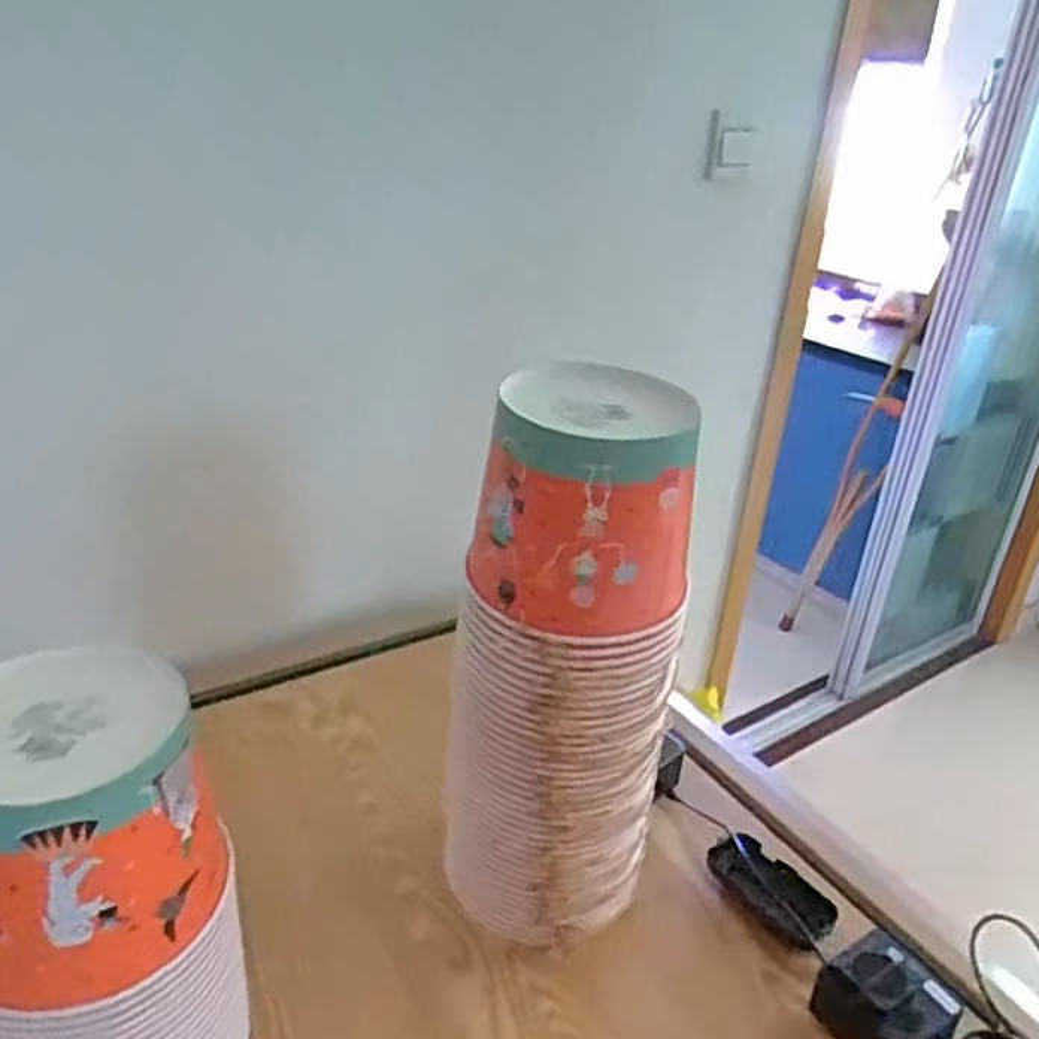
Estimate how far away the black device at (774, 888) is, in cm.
72.8
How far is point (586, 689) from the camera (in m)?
0.56
